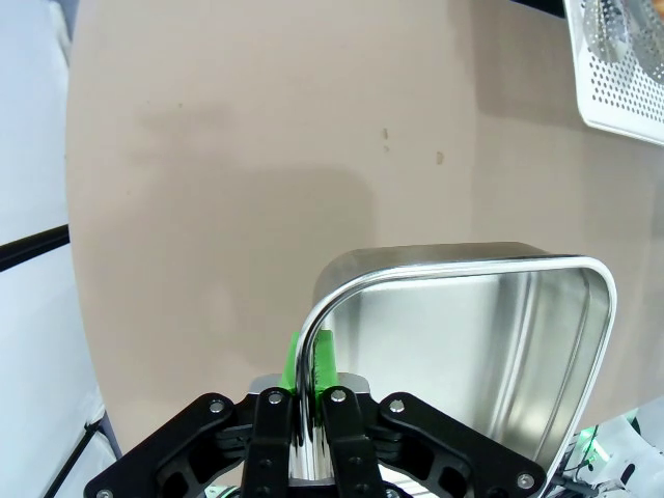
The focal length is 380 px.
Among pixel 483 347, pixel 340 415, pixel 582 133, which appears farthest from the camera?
pixel 582 133

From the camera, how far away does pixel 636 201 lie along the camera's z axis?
15.37 inches

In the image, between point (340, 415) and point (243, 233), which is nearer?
point (340, 415)

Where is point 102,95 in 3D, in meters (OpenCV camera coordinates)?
(-0.219, -0.151, 0.290)

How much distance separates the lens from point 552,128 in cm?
35.3

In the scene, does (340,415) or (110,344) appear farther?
(110,344)

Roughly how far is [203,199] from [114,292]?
13.6cm

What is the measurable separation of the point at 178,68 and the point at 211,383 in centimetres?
31.7

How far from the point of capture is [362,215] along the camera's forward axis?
0.35m

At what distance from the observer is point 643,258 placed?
414 millimetres

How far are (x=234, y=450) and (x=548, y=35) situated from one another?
18.55 inches

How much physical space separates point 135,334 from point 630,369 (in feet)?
2.37

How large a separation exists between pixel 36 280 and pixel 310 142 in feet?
2.66

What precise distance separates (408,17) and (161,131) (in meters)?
0.26

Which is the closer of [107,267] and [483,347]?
[483,347]

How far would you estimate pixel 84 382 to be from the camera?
0.87 meters

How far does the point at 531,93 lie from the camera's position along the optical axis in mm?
341

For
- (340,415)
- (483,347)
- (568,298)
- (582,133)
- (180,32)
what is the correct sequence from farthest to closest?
(582,133)
(180,32)
(483,347)
(568,298)
(340,415)

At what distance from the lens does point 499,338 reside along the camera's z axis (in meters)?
0.18

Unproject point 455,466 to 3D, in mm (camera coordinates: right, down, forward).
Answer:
(32, 55, 83)

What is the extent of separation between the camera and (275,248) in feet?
1.14

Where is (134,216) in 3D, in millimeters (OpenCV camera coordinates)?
(-187, -36, 322)

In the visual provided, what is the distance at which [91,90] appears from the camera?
0.940 feet
